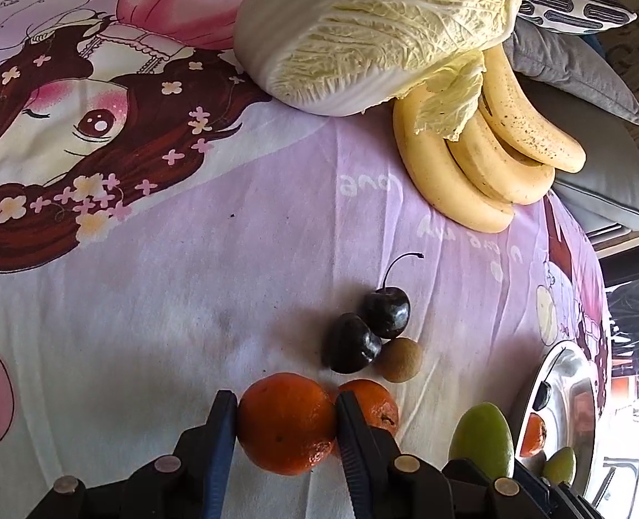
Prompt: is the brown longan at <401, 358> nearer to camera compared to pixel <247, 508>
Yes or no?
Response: no

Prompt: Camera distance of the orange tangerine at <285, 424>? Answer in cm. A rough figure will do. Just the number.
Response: 10

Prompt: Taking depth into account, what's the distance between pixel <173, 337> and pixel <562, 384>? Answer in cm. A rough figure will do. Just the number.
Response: 38

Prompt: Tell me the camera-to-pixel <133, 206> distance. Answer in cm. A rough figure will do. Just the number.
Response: 14

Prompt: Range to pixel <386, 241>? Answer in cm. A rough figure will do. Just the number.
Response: 21

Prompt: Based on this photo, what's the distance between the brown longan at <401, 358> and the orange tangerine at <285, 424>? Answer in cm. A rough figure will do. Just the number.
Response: 9

